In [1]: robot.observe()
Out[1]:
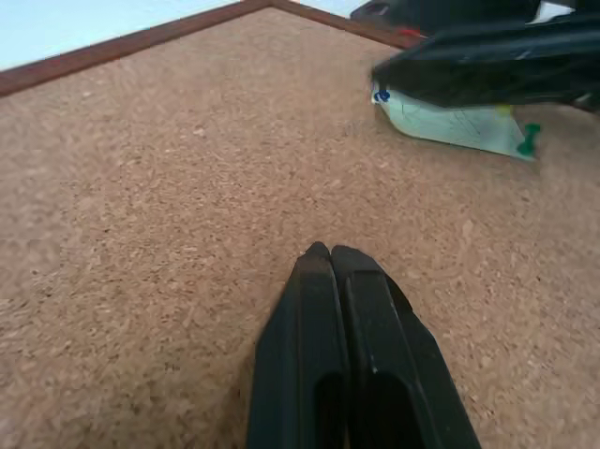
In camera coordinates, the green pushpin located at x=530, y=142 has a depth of 0.16 m.
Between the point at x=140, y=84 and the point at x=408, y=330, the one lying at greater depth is the point at x=140, y=84.
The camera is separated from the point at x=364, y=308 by 0.07 m.
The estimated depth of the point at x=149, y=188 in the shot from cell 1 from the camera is 0.12 m.
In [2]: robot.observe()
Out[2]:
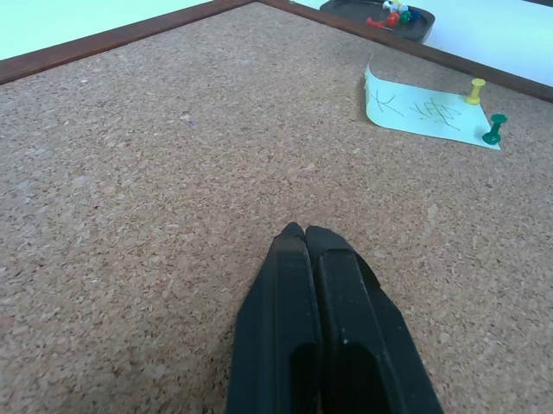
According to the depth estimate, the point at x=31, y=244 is 0.10 m from the camera.
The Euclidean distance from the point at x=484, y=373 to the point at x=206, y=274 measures 0.08 m.
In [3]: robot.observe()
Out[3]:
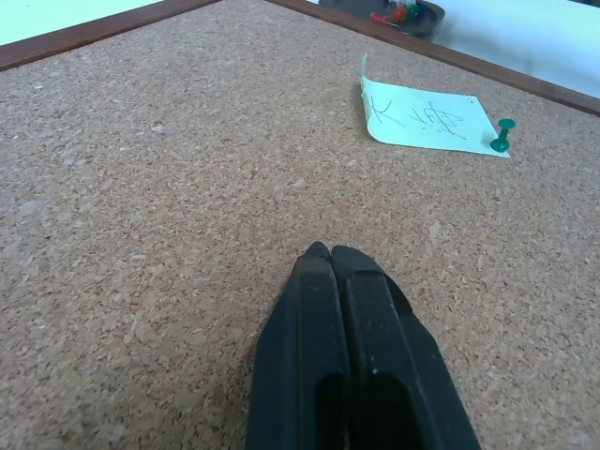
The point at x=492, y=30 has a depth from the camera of 0.29 m.
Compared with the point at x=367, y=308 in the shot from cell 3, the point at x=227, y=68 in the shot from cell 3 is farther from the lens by 0.11 m.
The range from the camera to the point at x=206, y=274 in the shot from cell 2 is 0.10 m.
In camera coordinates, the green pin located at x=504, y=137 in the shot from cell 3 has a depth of 0.16 m.
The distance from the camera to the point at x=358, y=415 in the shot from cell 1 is 0.06 m.
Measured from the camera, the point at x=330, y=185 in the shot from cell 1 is 0.13 m away.
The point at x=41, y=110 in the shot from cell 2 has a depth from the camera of 0.14 m.
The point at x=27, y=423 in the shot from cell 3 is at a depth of 0.07 m.
